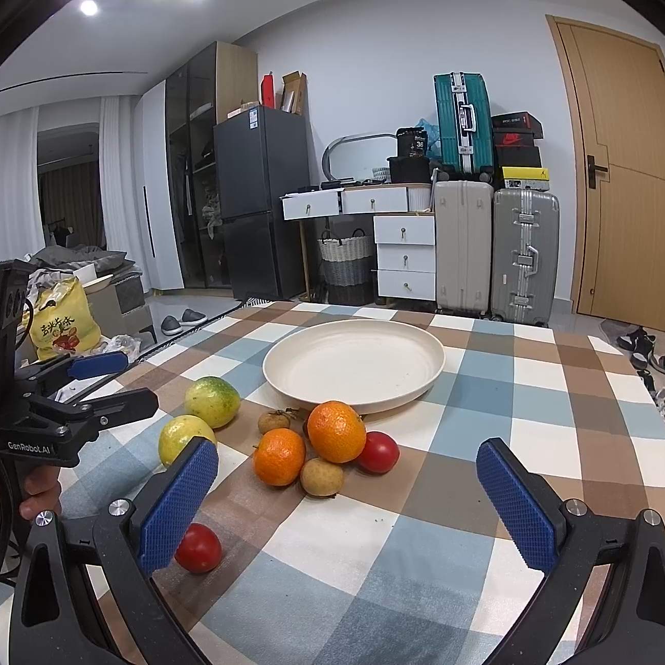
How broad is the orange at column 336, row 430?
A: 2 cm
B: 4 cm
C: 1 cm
B
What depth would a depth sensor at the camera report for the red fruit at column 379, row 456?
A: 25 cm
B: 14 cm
A
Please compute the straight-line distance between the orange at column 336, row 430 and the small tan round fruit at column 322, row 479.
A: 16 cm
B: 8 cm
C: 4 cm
C
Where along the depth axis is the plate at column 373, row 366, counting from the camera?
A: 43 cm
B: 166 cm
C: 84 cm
A
